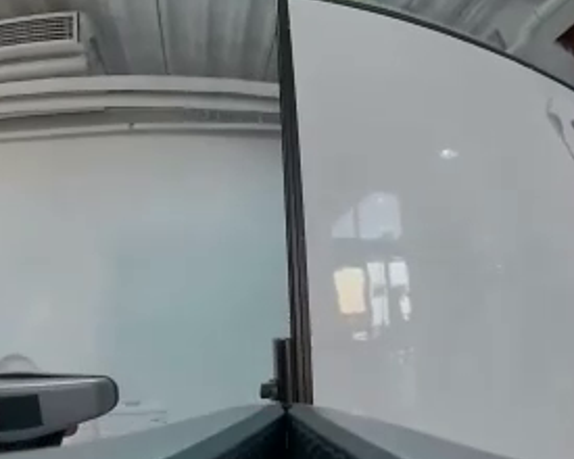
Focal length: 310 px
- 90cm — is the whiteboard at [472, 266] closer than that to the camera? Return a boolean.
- True
